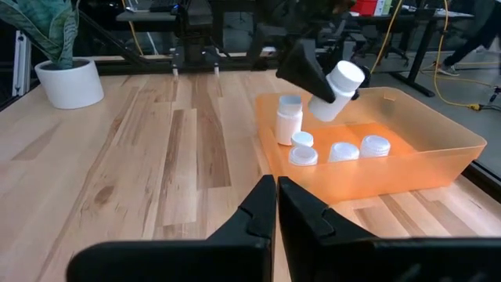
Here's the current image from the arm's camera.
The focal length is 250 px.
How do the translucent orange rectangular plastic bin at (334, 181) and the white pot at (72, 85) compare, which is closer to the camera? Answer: Closer: the translucent orange rectangular plastic bin
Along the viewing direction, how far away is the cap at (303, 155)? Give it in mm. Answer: That's 278 mm.
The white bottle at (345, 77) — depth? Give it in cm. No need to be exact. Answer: 28 cm, roughly.
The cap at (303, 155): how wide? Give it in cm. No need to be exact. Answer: I'd put it at 3 cm.
